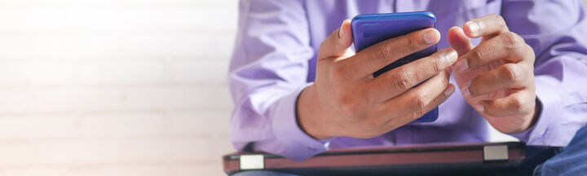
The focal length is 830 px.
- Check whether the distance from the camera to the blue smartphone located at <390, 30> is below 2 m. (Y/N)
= Y
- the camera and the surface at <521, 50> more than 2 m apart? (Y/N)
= N
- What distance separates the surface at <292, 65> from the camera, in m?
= 1.560
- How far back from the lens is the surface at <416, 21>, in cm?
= 107.8
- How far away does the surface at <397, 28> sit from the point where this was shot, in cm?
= 109.0
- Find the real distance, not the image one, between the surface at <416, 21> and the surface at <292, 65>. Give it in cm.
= 51.0
